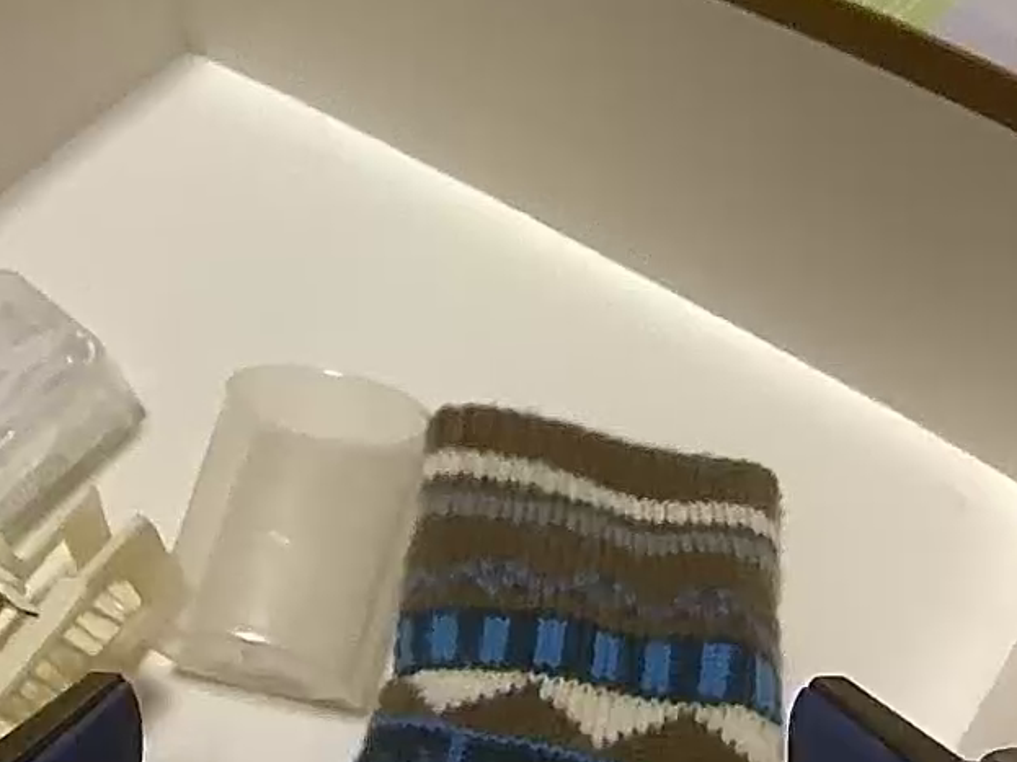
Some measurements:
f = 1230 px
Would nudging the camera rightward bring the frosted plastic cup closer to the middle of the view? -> no
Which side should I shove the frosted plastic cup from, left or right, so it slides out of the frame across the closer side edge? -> right
